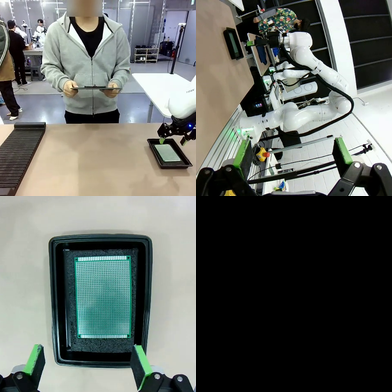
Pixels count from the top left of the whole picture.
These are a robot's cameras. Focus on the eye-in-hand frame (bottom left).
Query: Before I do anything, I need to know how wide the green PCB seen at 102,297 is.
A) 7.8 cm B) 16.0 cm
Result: A
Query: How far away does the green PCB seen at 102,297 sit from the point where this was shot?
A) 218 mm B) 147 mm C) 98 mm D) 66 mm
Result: A
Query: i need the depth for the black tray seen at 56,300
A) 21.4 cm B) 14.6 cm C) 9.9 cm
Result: A
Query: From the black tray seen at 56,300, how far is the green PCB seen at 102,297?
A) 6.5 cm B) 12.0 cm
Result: A
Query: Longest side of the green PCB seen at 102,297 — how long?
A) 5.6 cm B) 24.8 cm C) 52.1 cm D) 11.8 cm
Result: D
